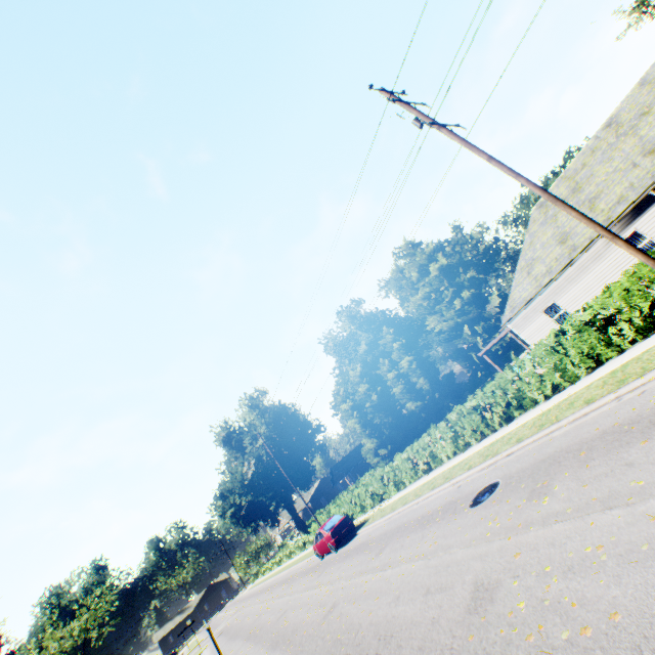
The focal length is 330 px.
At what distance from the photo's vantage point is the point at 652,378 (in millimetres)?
7086

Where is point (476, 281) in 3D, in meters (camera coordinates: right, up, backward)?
(21.61, 6.61, -47.53)

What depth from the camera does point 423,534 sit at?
33.9ft

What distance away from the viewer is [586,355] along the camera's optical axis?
1146 centimetres

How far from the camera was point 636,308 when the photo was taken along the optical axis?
972cm

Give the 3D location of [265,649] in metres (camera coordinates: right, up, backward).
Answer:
(-2.50, -13.01, -13.23)

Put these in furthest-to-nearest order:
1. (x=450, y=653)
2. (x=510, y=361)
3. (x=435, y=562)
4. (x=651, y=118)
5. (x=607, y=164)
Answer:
(x=510, y=361) > (x=607, y=164) > (x=651, y=118) > (x=435, y=562) > (x=450, y=653)

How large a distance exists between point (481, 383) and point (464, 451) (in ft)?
151

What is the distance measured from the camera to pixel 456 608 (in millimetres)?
5559

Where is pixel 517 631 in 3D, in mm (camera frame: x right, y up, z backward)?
(2400, -3849, -4141)

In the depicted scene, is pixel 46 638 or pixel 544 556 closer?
pixel 544 556

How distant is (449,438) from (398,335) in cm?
5353

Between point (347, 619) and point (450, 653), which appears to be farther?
point (347, 619)

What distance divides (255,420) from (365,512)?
97.2ft

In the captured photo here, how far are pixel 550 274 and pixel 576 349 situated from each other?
999cm

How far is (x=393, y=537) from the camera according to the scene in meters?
12.8

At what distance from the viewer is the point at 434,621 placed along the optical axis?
5.74m

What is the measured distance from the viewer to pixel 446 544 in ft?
26.9

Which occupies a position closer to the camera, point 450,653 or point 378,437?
point 450,653

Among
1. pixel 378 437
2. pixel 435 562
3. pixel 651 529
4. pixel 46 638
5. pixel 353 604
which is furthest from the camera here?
pixel 46 638

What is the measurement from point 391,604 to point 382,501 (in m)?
16.7

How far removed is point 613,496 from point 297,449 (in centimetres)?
5625

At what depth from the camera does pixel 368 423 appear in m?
41.5
